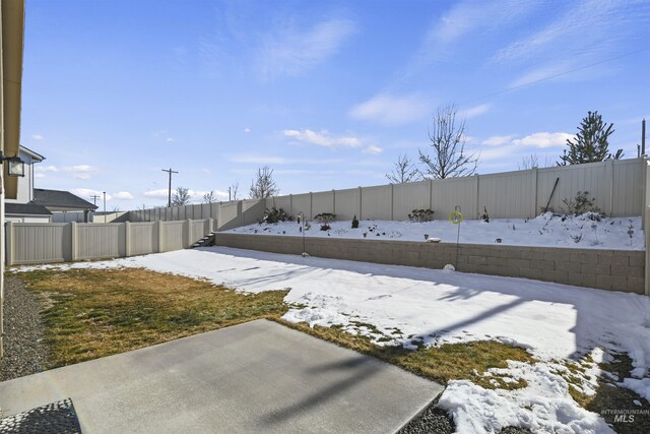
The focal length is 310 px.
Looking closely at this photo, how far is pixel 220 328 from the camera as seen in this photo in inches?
167

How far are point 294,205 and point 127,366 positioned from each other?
14.4 m

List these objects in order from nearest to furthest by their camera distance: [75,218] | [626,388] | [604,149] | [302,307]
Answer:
[626,388], [302,307], [604,149], [75,218]

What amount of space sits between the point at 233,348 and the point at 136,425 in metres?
1.38

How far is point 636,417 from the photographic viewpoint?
242 centimetres

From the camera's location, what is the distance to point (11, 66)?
15.0ft

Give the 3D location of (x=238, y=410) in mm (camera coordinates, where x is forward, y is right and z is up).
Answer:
(2416, -678, -1507)

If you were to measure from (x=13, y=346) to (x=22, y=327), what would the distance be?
913 millimetres

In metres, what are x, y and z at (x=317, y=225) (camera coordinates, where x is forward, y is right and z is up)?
(15.26, -0.38, -0.40)

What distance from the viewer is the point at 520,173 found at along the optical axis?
10.0m

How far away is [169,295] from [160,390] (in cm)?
432

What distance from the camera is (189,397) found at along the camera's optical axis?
2584 millimetres

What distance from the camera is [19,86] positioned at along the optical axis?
5008 millimetres

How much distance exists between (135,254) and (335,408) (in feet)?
47.5

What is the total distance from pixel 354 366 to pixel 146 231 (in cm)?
1425

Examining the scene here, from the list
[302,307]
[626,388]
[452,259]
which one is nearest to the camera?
[626,388]

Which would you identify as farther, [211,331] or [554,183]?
[554,183]

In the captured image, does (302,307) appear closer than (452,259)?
Yes

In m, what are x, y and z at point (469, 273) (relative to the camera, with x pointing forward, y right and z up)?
(8.05, 3.77, -1.48)

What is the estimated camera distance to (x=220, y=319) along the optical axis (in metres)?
4.69

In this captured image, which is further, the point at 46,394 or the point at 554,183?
the point at 554,183

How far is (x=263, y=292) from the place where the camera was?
6.64 meters

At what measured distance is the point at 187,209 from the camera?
24.1 metres
